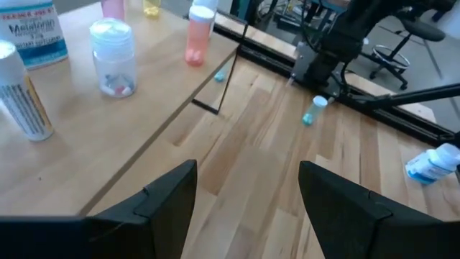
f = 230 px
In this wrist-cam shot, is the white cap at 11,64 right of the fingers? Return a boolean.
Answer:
False
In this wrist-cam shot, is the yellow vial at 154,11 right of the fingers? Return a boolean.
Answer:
False
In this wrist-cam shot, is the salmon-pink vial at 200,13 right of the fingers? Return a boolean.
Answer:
False
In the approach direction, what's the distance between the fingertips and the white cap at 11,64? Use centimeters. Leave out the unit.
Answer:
3.6
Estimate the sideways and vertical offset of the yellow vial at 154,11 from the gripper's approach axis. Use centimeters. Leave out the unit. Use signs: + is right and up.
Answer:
-12.1, 10.3
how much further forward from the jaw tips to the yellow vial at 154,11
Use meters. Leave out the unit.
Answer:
0.270
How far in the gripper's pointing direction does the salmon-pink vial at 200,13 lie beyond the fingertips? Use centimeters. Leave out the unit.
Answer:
17.1
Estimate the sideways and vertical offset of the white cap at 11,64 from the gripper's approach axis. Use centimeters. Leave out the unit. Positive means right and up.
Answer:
-13.2, 4.7
